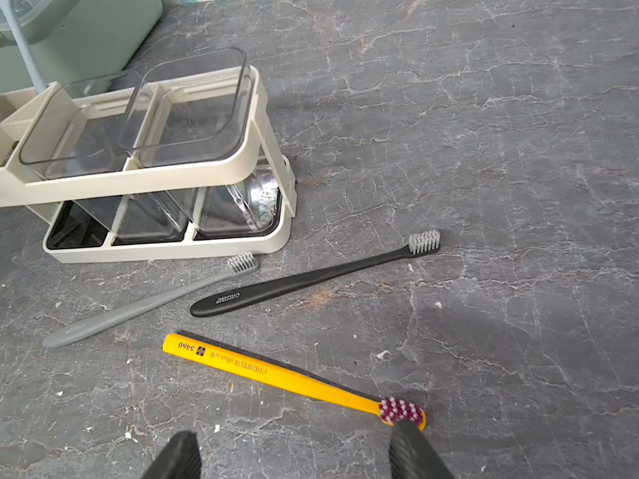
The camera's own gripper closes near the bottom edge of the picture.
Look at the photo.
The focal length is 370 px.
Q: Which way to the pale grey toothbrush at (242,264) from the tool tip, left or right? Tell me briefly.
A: My answer: left.
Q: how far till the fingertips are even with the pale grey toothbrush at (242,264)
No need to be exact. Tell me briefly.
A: Something like 185 mm.
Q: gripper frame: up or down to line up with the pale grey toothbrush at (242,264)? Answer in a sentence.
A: Go down.
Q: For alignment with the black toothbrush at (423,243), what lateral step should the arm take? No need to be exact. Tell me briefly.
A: Approximately 91 mm to the right.
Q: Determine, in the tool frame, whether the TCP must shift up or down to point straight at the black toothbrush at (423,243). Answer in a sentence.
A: Go down.
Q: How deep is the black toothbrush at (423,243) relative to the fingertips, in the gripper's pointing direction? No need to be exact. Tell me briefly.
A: The black toothbrush at (423,243): 166 mm.
